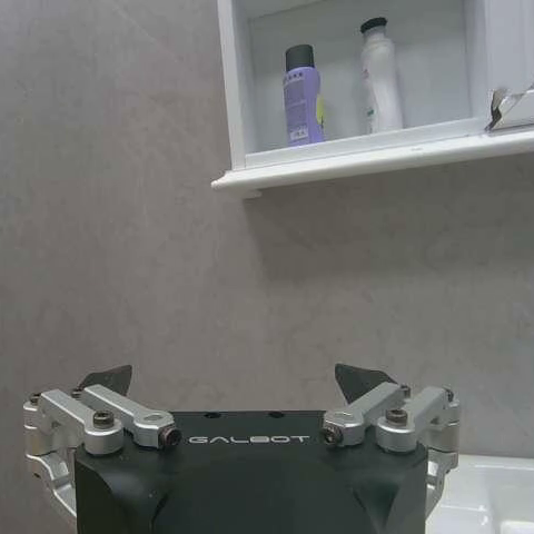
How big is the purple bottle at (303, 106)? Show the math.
Actual size ~ 11.4 cm
Edge pixels: (298, 46), (307, 143)
Size in pixels = sqrt((307 - 298)**2 + (143 - 46)**2) = 97 px
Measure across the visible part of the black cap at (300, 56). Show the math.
Actual size ~ 3.0 cm
Edge pixels: (286, 60), (312, 54)
Size in pixels = sqrt((312 - 286)**2 + (60 - 54)**2) = 27 px
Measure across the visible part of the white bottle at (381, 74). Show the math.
Actual size ~ 3.7 cm
Edge pixels: (364, 76), (396, 73)
Size in pixels = sqrt((396 - 364)**2 + (76 - 73)**2) = 32 px
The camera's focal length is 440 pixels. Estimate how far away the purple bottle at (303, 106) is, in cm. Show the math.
Distance = focal length * actual size / size in pixels = 440 * 11.4 / 97 = 51.7 cm
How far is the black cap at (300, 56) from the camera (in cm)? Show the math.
Distance = focal length * actual size / size in pixels = 440 * 3.0 / 27 = 48.9 cm
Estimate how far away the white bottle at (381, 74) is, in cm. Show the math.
Distance = focal length * actual size / size in pixels = 440 * 3.7 / 32 = 50.9 cm
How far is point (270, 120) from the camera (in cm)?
59.3
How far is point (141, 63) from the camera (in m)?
0.654
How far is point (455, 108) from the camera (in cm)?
52.4
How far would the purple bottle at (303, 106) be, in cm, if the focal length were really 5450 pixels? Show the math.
Distance = focal length * actual size / size in pixels = 5450 * 11.4 / 97 = 640.5 cm
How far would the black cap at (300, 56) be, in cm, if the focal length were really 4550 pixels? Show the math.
Distance = focal length * actual size / size in pixels = 4550 * 3.0 / 27 = 505.6 cm
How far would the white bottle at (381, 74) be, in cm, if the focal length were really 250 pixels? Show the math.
Distance = focal length * actual size / size in pixels = 250 * 3.7 / 32 = 28.9 cm
